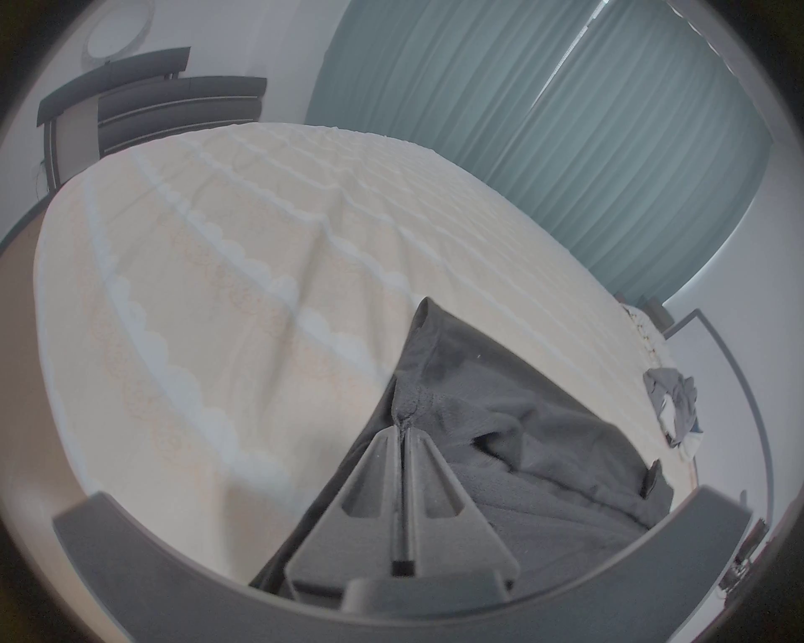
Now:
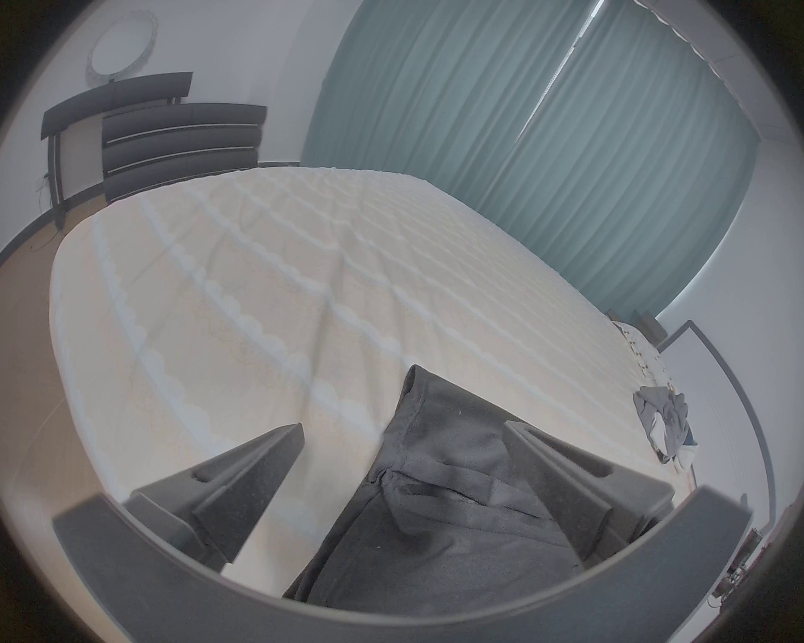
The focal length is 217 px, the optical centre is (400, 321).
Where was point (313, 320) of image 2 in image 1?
[306, 247]
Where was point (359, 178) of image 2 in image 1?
[363, 139]
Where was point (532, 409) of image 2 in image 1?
[552, 368]
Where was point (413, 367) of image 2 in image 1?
[425, 300]
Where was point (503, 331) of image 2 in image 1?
[518, 287]
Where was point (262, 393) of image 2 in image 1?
[236, 318]
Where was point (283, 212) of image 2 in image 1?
[281, 157]
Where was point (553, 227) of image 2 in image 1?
[562, 204]
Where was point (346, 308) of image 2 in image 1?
[345, 240]
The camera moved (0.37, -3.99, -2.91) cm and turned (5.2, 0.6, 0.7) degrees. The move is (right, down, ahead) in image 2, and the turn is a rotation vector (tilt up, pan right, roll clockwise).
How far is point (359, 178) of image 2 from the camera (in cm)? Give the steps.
In image 1: (363, 139)
Lens distortion: too large to triangulate
Depth by eye: about 56.9 cm
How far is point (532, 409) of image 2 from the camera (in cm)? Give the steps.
In image 1: (552, 368)
Lens distortion: too large to triangulate
Depth by eye: about 22.7 cm
